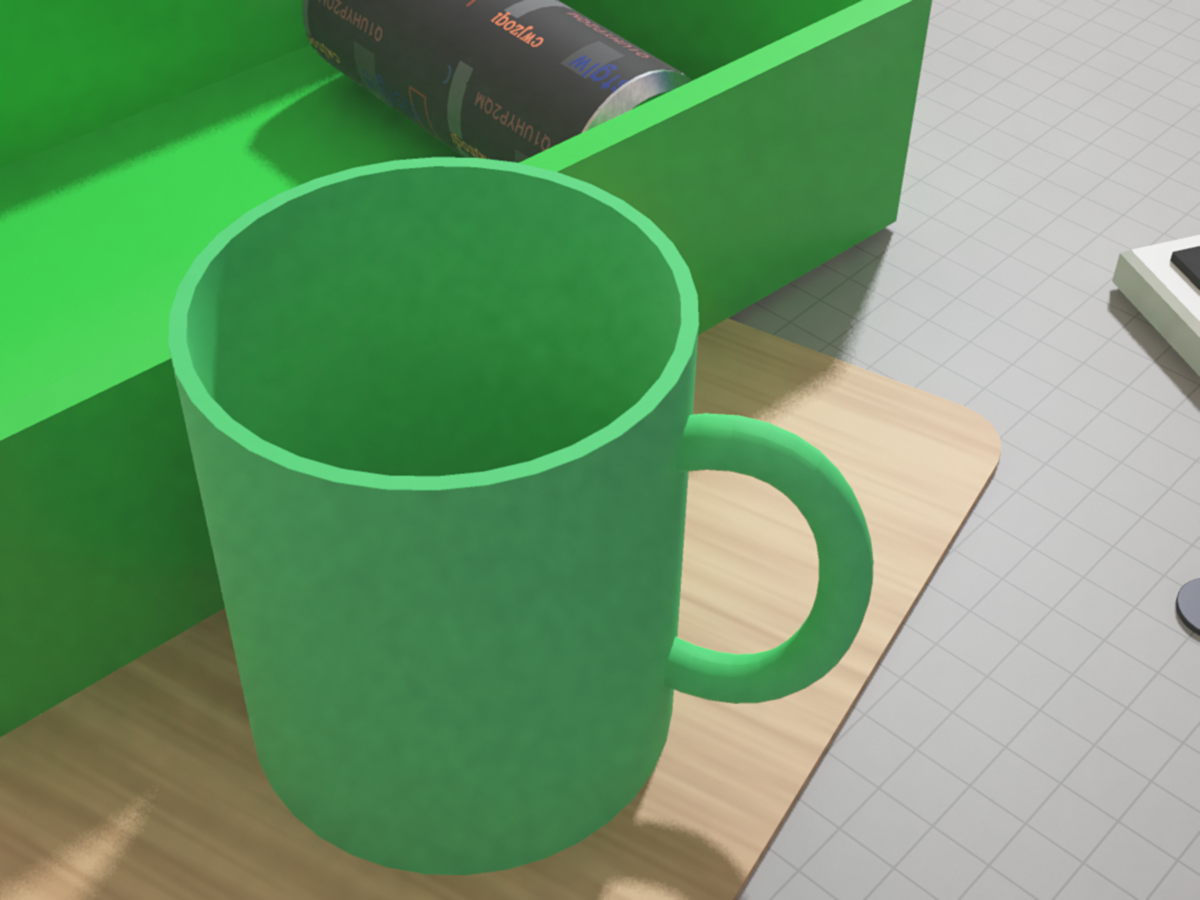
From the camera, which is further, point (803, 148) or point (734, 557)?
point (803, 148)

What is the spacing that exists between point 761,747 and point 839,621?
0.06 meters

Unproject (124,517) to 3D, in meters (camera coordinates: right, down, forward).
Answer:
(-0.098, 0.014, 0.347)

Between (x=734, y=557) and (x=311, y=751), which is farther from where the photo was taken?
(x=734, y=557)

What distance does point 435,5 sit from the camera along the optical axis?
18.95 inches

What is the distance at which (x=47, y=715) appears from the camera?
361mm

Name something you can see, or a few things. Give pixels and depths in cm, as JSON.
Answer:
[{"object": "can", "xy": [488, 68], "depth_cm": 46.5}]

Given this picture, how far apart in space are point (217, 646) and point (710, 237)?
163 millimetres

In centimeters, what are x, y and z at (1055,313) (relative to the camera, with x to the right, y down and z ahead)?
(12.8, -3.8, 46.9)

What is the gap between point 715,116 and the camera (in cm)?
41.0

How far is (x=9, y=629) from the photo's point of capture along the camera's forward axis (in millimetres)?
342

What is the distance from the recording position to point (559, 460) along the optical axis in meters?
0.26

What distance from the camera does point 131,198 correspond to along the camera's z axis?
1.623ft

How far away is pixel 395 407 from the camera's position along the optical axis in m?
0.36

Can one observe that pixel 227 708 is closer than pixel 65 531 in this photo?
No

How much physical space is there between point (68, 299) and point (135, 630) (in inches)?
5.14

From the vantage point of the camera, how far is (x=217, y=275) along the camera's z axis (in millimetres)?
304

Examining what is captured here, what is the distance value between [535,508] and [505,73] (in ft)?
0.74
